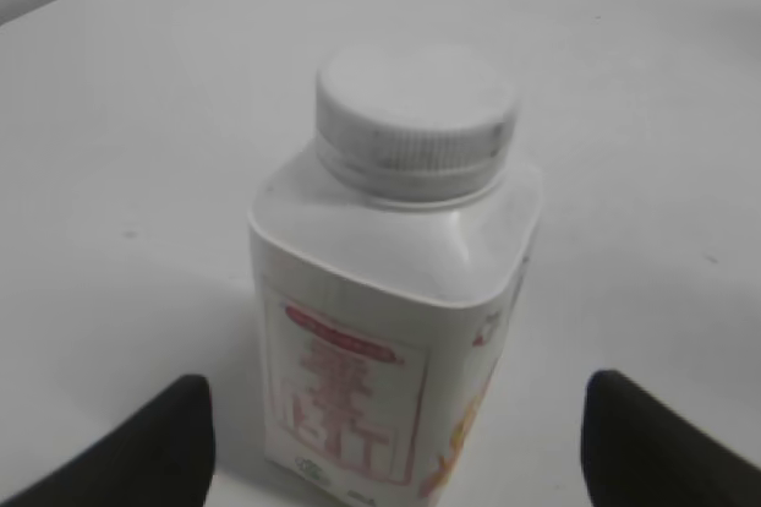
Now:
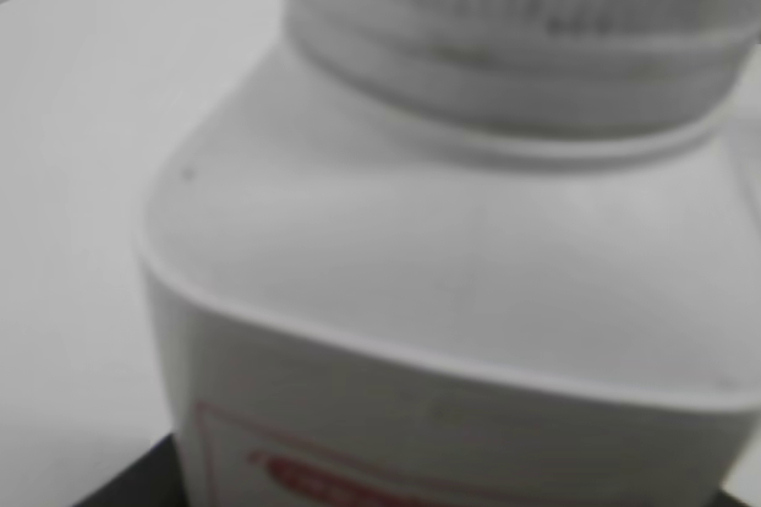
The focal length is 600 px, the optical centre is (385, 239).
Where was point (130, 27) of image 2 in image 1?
out of view
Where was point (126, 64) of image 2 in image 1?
out of view
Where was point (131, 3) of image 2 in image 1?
out of view
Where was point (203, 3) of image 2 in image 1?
out of view
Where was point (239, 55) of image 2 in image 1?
out of view
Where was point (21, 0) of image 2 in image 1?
out of view
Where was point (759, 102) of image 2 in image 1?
out of view
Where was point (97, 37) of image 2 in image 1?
out of view
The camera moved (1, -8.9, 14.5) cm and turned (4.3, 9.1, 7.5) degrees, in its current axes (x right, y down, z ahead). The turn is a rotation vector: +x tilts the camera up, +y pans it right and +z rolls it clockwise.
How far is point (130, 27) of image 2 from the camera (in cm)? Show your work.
In image 1: out of view, so can't triangulate
Depth by eye ≈ 37.4 cm
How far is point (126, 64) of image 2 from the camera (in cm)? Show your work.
In image 1: out of view, so can't triangulate
Depth by eye ≈ 33.7 cm
